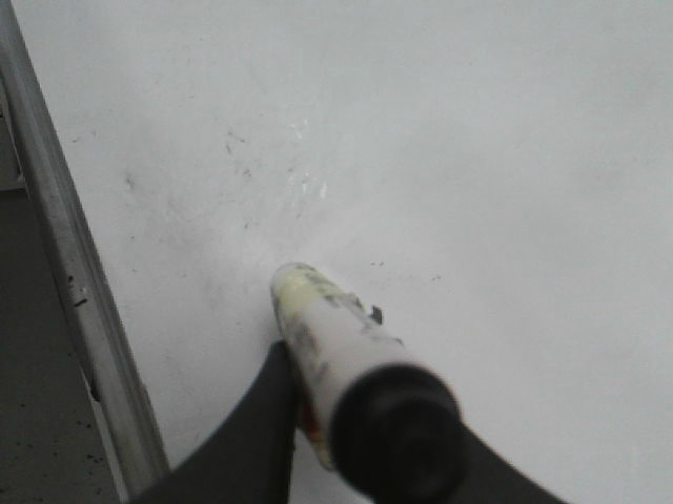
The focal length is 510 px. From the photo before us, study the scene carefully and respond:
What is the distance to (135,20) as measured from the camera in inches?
11.40

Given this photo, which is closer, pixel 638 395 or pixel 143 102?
pixel 638 395

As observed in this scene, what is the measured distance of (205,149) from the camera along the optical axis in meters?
0.254

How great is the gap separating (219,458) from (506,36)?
208 millimetres

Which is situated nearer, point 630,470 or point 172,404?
point 630,470

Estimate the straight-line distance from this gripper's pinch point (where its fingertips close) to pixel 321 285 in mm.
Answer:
28

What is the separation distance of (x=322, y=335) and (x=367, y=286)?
124 mm

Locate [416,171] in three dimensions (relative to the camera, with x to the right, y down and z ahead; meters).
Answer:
(0.032, -0.030, 0.219)

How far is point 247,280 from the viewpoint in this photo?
23.0 cm

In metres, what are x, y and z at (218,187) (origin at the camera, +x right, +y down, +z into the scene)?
(-0.059, -0.026, 0.246)

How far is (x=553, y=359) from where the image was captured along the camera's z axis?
188 mm

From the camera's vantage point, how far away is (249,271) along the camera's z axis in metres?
0.231

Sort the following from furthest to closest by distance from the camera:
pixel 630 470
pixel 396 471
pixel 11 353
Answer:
1. pixel 11 353
2. pixel 630 470
3. pixel 396 471

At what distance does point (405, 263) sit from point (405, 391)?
14.8 cm

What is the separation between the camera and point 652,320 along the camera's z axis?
0.594 feet

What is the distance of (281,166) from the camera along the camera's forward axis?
0.240 meters

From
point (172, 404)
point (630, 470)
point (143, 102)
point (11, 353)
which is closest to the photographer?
point (630, 470)

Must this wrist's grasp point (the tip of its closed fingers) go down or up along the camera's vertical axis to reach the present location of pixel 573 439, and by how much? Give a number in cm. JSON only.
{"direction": "down", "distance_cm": 3.7}

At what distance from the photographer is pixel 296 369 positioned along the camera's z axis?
0.096 metres

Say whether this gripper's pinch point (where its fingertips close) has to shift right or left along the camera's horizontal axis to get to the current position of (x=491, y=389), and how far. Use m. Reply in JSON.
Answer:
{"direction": "right", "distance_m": 0.055}

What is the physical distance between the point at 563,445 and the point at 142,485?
0.166 meters

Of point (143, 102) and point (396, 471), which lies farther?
point (143, 102)

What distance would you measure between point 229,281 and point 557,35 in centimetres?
17.4

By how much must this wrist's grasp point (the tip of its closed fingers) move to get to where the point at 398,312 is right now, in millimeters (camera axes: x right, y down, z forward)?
(23, -3, 91)

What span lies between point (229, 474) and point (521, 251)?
0.522ft

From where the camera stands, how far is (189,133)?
0.849ft

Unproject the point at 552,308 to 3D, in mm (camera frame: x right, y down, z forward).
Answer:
(78, 25, 191)
